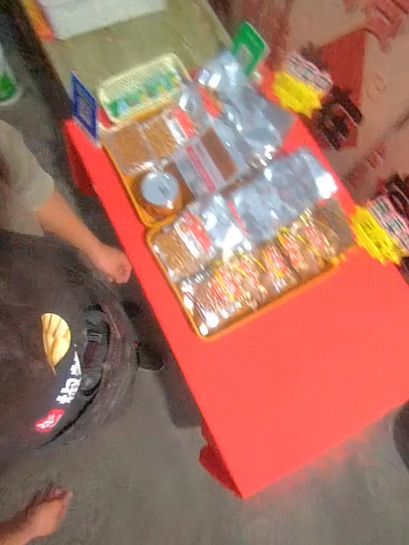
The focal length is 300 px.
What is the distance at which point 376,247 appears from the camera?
2.304 feet

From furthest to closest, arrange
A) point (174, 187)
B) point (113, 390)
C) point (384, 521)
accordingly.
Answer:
1. point (384, 521)
2. point (174, 187)
3. point (113, 390)

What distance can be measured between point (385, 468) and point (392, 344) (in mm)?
1126

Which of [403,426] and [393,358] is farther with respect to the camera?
[403,426]

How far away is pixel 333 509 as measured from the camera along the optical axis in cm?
152.4

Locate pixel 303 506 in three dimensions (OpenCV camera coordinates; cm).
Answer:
(52.0, 122.6, 155.8)

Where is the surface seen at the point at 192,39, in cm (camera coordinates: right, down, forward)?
(-4.3, -87.1, 110.9)

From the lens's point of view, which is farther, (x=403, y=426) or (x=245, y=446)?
(x=403, y=426)

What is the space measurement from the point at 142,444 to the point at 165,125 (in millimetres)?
1732

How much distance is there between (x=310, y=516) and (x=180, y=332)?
1250 millimetres

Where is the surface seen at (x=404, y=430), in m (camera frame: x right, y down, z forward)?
(1.082, 0.857, 1.610)

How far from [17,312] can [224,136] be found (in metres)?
0.766

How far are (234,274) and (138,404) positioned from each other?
1393 mm

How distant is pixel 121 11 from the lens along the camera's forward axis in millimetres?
1058

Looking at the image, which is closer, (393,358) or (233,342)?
(393,358)

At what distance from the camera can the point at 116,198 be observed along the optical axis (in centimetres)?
112.9

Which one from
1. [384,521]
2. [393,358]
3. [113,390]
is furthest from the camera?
[384,521]

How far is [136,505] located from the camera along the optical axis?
5.309ft

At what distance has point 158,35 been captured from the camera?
3.770 ft

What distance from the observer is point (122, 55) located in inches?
42.55

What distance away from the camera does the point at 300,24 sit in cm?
97.4

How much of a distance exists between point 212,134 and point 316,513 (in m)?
1.868

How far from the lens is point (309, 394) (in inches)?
37.66
